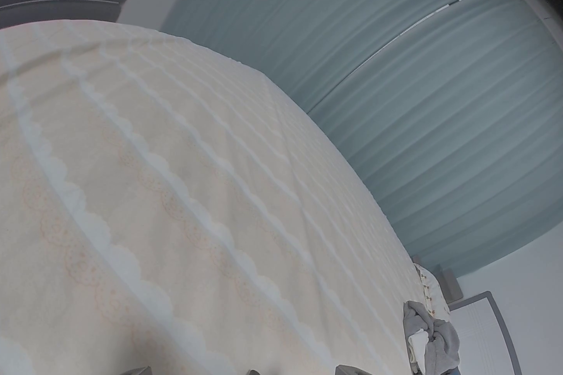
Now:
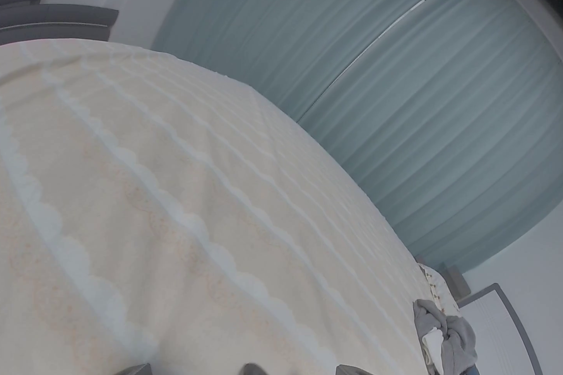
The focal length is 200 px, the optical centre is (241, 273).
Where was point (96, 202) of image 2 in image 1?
[138, 212]
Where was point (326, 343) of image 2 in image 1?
[323, 337]
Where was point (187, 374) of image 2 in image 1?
[220, 360]
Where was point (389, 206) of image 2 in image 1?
[392, 205]
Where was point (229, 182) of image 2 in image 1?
[248, 189]
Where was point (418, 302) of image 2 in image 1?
[408, 303]
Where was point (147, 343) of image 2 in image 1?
[190, 336]
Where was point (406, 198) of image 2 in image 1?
[410, 198]
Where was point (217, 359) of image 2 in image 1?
[241, 348]
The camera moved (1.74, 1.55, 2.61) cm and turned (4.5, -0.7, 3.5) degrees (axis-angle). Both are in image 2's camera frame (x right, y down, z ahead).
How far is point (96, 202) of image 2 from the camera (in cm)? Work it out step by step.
In image 1: (138, 212)
Lens distortion: too large to triangulate
Depth: about 10.1 cm
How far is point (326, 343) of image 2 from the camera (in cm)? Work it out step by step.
In image 1: (323, 337)
Lens distortion: too large to triangulate
Depth: about 15.3 cm
